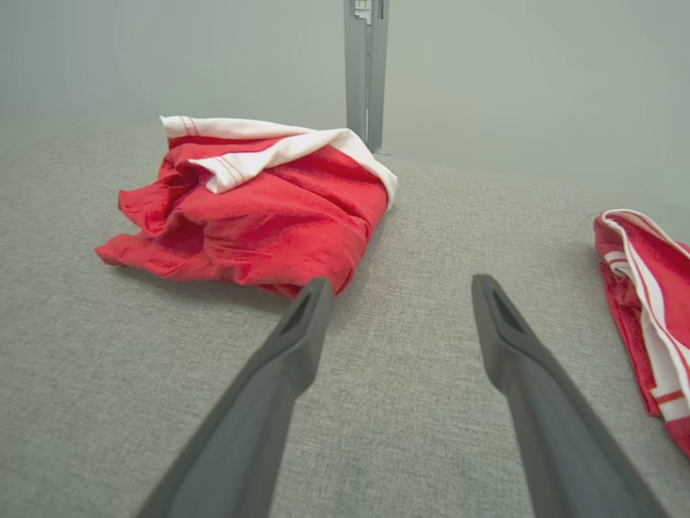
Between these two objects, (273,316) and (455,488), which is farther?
(273,316)

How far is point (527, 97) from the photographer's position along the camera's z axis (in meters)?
0.52

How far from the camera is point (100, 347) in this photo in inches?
7.95

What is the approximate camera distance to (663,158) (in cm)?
50.5

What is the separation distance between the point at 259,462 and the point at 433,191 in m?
0.28

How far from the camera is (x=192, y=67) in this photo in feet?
2.14

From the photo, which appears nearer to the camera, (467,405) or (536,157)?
(467,405)

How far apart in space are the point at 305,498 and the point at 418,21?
1.924 ft

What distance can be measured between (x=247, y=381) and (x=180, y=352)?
0.465 ft

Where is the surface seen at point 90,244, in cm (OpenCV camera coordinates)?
(-17.9, -1.0, 26.9)

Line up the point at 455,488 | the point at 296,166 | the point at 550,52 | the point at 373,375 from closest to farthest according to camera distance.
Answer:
1. the point at 455,488
2. the point at 373,375
3. the point at 296,166
4. the point at 550,52

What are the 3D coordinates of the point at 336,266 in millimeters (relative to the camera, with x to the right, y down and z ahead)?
(-4, 4, 188)

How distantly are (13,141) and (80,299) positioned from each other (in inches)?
12.49

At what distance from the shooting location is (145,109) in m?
0.74

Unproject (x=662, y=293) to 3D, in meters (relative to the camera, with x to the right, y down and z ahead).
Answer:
(0.187, 0.020, 0.185)

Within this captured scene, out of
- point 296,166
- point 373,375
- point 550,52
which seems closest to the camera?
point 373,375

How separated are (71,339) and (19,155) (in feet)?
0.97

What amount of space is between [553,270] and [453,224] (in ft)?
0.26

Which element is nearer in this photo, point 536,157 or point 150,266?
point 150,266

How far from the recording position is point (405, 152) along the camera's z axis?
643mm

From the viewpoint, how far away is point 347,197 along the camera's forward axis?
22.7cm

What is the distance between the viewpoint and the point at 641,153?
0.51 metres

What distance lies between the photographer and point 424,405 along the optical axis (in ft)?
0.55
